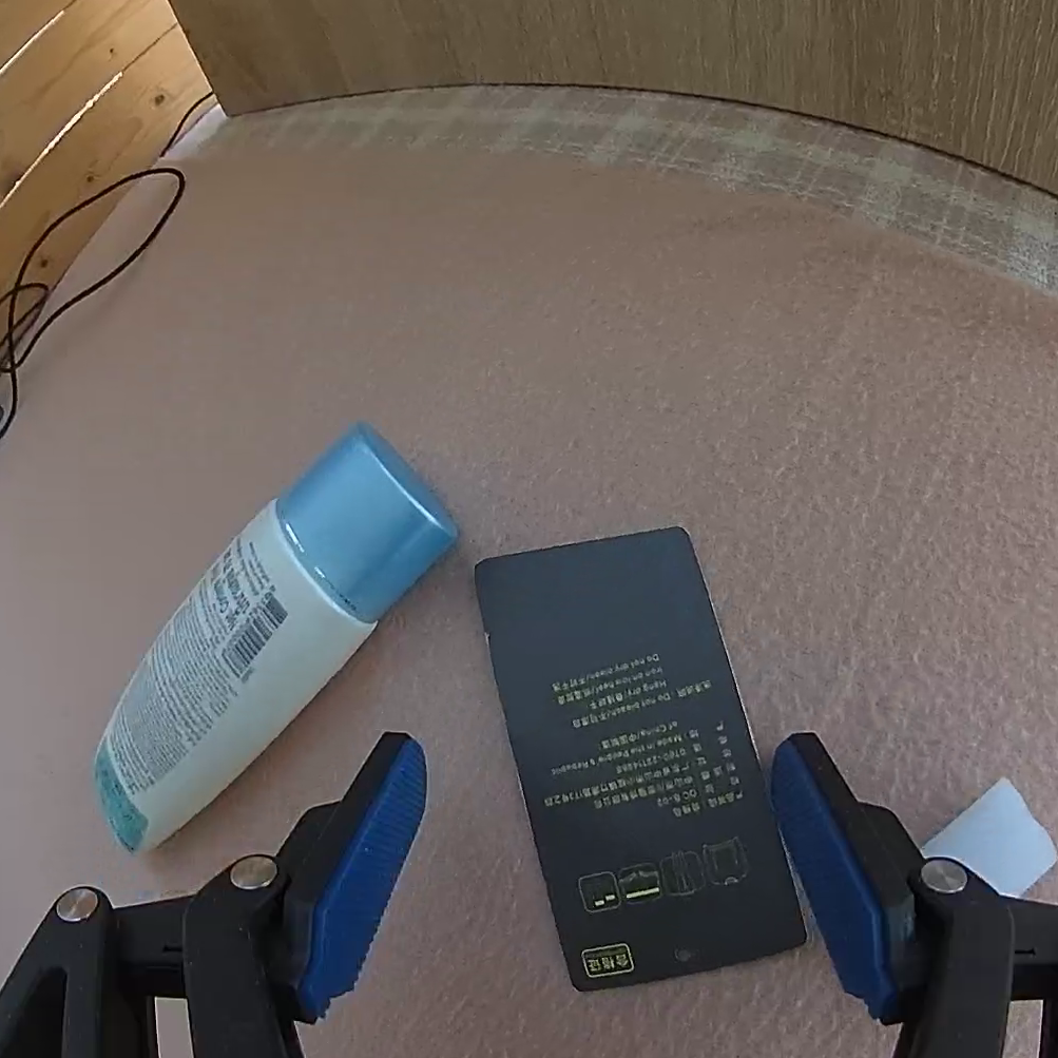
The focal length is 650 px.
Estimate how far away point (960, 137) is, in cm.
14.9
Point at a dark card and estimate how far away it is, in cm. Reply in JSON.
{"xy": [666, 869], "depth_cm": 12.1}
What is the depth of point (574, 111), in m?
0.209
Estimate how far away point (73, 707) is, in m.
0.188
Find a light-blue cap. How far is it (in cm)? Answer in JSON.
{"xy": [367, 526], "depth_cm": 13.6}
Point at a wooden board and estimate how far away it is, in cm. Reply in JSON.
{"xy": [127, 127], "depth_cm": 32.7}
